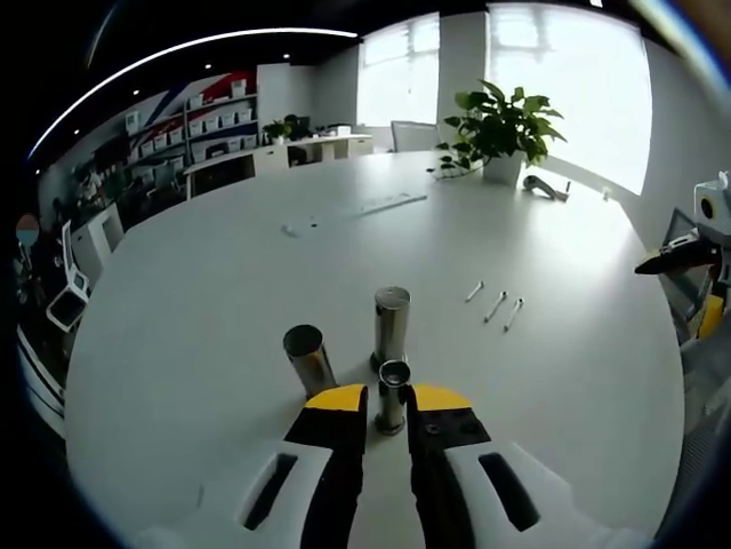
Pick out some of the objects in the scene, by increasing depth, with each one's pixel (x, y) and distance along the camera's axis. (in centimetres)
- shiny metal cylinder: [394, 376], 9.3 cm
- shiny metal cylinder: [303, 344], 10.4 cm
- shiny metal cylinder: [393, 302], 12.8 cm
- green potted plant: [496, 132], 58.3 cm
- office chair: [408, 136], 145.5 cm
- green potted plant: [276, 130], 257.5 cm
- white storage bin: [211, 124], 324.4 cm
- white storage bin: [243, 114], 354.5 cm

